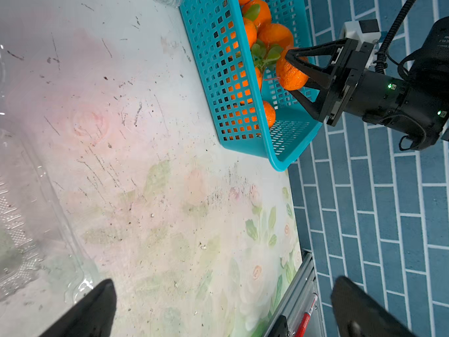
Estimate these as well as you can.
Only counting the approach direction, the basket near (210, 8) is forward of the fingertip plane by 24.9 cm.
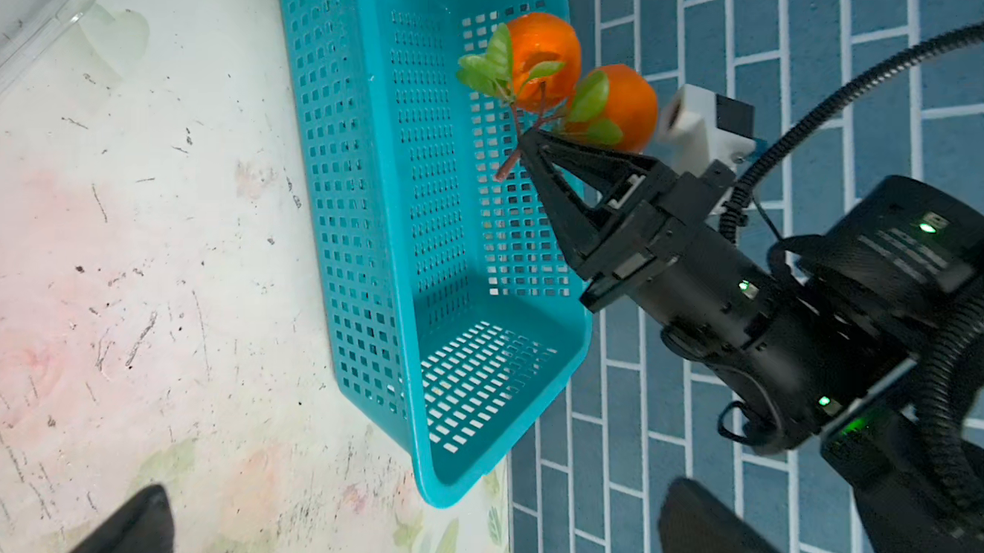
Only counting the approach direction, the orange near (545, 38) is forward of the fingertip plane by 27.7 cm.
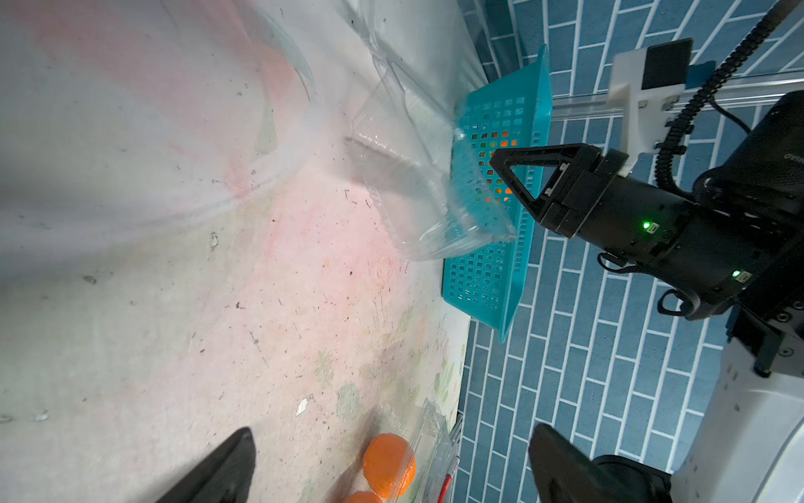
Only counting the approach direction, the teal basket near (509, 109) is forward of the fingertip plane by 33.1 cm.
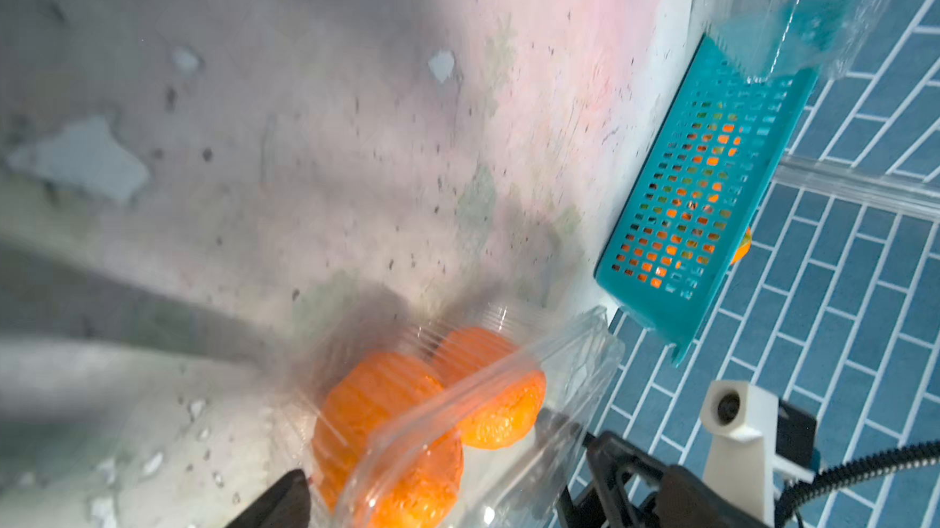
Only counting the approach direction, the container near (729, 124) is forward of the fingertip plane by 28.6 cm.
